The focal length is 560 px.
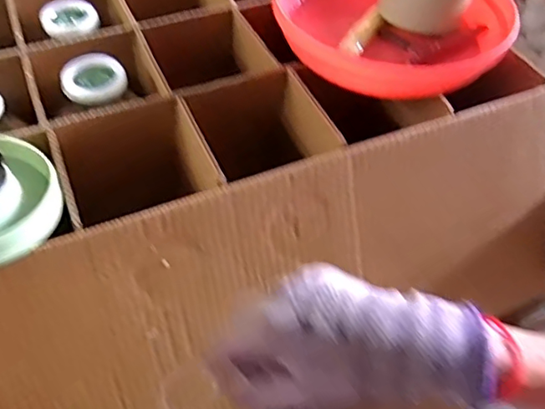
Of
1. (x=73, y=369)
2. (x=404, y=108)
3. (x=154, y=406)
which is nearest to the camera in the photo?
(x=73, y=369)

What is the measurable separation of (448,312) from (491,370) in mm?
36

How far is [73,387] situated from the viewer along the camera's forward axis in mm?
435

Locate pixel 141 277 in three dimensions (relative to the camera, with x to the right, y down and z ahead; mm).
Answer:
(-101, 56, 429)

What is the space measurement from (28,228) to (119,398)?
0.524 feet

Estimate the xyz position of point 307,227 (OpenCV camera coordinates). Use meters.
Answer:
(0.029, 0.019, 0.482)

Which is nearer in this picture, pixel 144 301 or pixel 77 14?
pixel 144 301

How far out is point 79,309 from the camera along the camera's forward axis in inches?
16.23

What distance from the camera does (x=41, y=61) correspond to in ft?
1.725

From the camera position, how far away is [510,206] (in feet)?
1.924

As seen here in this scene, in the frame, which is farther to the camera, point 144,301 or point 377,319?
point 144,301

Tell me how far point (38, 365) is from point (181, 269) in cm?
12.7

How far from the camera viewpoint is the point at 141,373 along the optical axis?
0.457m

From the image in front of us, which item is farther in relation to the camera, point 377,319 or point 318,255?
point 318,255

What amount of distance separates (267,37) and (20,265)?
333mm

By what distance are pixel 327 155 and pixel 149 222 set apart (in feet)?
0.510

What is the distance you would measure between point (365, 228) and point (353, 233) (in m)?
0.013

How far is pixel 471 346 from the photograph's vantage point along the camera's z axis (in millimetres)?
309

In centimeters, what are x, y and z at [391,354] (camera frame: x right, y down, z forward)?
(6.2, 7.8, 30.6)

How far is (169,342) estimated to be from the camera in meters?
0.459

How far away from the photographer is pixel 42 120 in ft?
1.577

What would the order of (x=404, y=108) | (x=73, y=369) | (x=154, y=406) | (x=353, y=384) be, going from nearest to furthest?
1. (x=353, y=384)
2. (x=73, y=369)
3. (x=154, y=406)
4. (x=404, y=108)

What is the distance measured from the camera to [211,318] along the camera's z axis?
0.469 meters
